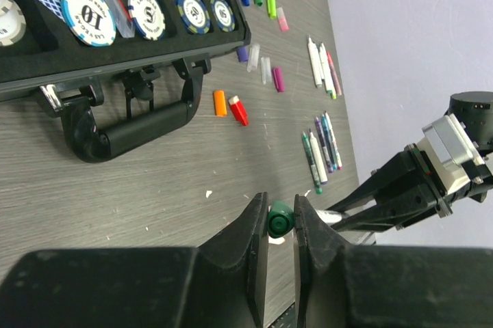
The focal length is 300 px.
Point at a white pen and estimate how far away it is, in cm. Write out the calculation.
Location: (313, 51)
Edge pixels: (310, 37), (320, 85)
Span in the image = √((320 − 310)² + (85 − 37)²) = 49 px
Actual span ≈ 10.6 cm
Distance = focal length × actual span ÷ span in the image = 300 × 10.6 ÷ 49 = 64.9 cm
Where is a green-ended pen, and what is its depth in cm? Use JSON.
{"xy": [305, 138], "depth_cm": 54.5}
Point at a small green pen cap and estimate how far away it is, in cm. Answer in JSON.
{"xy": [281, 214], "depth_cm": 12.5}
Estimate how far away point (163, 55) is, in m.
0.249
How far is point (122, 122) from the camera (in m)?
0.242
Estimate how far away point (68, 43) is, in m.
0.189
